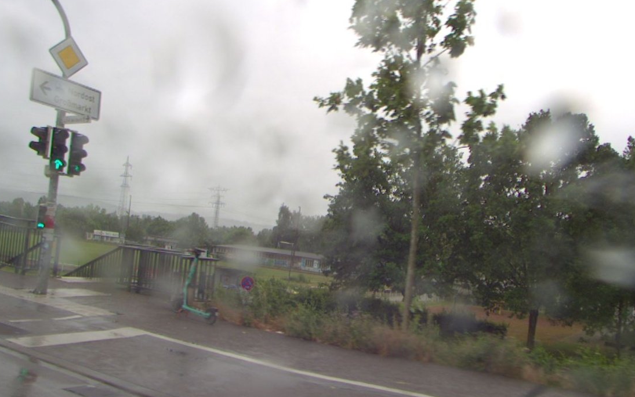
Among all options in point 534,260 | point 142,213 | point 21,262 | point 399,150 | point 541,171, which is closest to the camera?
point 399,150

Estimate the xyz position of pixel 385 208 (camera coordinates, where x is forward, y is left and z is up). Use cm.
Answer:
(3625, -428, -65)

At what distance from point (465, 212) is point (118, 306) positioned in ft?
89.4

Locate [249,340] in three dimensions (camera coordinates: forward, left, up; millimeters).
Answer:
(8649, 1052, -2110)

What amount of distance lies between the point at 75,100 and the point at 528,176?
34.5 meters

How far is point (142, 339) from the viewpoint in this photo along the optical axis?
7.98 meters

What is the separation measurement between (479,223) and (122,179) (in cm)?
2452

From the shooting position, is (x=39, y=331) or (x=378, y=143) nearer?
(x=39, y=331)

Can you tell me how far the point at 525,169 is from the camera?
3294 cm

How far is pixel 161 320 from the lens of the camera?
9666 millimetres

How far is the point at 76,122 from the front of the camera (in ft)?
41.1

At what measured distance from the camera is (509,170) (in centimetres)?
3480

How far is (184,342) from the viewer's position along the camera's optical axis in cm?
810

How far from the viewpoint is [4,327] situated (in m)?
7.75

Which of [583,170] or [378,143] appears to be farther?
[583,170]

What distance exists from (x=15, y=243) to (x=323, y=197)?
2759 centimetres

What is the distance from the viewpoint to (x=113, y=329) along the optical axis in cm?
850

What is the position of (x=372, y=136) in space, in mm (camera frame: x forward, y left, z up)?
(11107, -1039, 1125)

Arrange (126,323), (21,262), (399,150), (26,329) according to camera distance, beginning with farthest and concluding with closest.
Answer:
(21,262), (399,150), (126,323), (26,329)

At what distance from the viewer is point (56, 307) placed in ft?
32.2

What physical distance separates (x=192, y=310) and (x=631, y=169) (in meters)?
29.6

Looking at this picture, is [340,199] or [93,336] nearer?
[93,336]

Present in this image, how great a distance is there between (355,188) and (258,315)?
25.9 m
